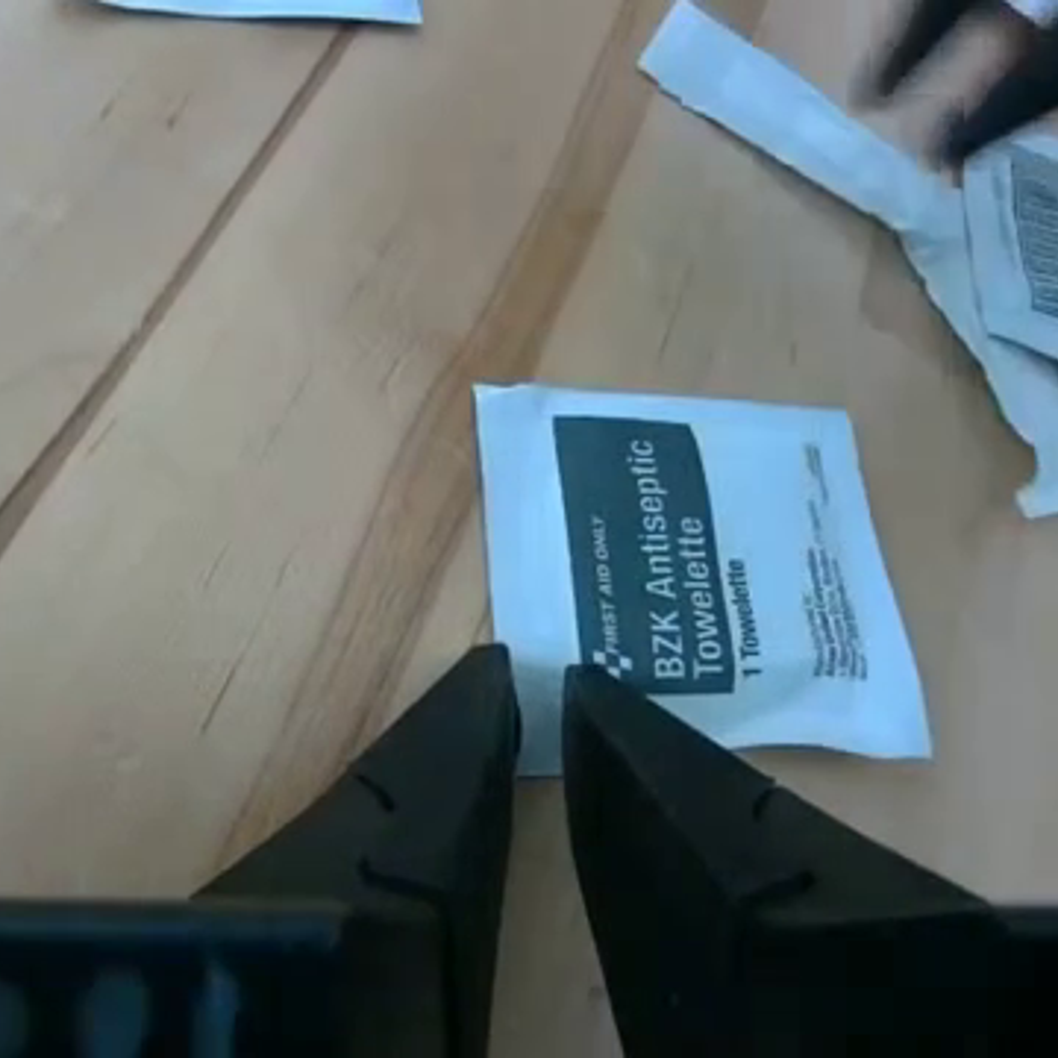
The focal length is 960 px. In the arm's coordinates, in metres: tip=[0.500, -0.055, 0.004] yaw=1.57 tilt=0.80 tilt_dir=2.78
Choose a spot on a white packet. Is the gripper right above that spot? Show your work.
White packet: pixel (689, 571)
Spot straight below the gripper: (519, 702)
Gap right in the image ~ 0.023 m
Gap up in the image ~ 0.018 m
Image right, in the arm's axes = (cos(yaw), sin(yaw)) = (cos(1.57), sin(1.57)) = (0.001, 1.000)
Image up, in the arm's axes = (-sin(yaw), cos(yaw)) = (-1.000, 0.001)
Move = gap right * image right + gap up * image up = 0.023 * (0.001, 1.000) + 0.018 * (-1.000, 0.001) = (-0.018, 0.023) m
New position = tip + move = (0.500, -0.055) + (-0.018, 0.023) = (0.482, -0.032) m
Distance to move = sqrt((-0.018)**2 + 0.023**2) = 0.029 m
Lined up (within 0.02 m)? 0.029 >= 0.02, so no
